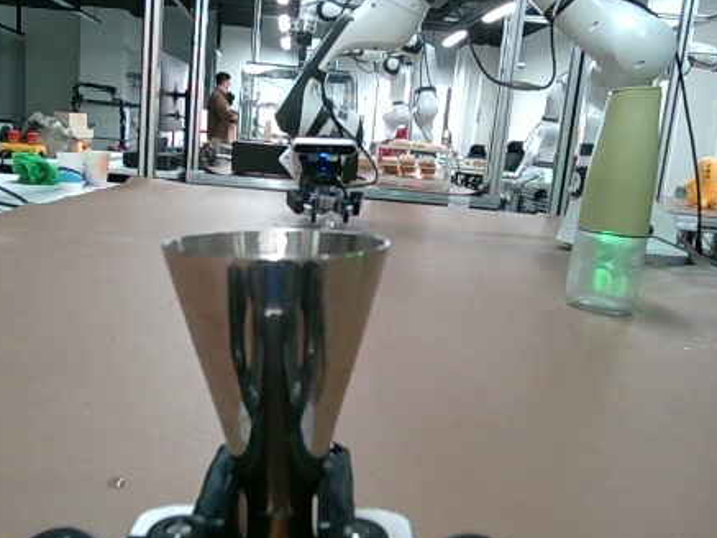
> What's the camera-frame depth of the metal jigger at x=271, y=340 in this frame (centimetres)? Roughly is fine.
Around 12 cm.
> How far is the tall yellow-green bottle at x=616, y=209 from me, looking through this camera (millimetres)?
Around 673 mm.
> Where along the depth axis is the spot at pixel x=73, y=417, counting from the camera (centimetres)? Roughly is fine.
Around 32 cm.
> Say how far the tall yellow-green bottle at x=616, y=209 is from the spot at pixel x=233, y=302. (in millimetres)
Around 632 mm.
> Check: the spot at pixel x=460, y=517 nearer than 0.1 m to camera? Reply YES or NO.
NO.
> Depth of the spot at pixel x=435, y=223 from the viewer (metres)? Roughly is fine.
Around 1.37 m.
